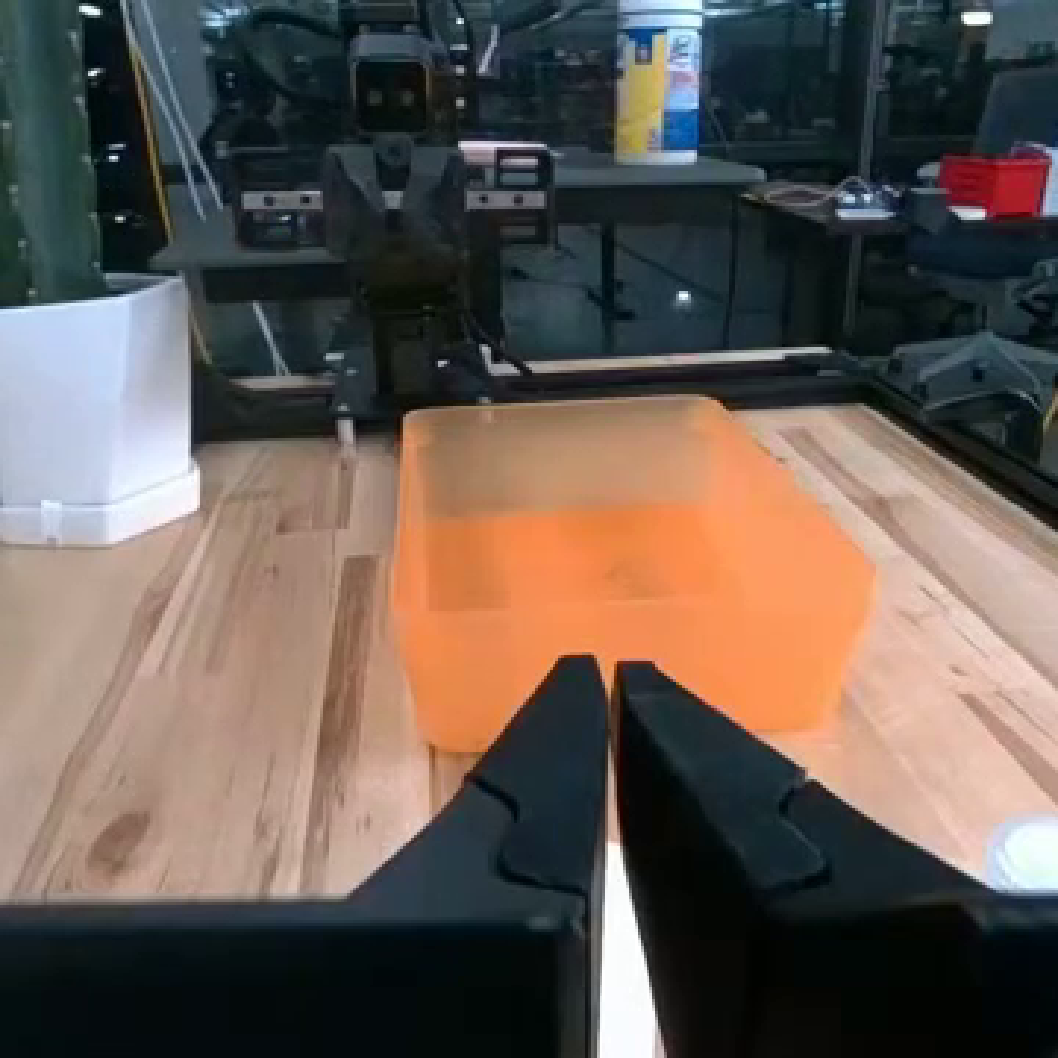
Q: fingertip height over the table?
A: ~6.9 inches
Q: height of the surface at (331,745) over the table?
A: ~0.0 inches
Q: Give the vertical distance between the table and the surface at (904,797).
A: ~0.0 inches
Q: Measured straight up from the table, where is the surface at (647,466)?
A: ~0.9 inches
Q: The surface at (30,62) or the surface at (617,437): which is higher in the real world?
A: the surface at (30,62)
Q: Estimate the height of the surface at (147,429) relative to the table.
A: ~2.3 inches
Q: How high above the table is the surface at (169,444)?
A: ~1.7 inches
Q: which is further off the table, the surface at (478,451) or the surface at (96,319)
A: the surface at (96,319)
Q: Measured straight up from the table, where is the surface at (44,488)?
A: ~1.4 inches
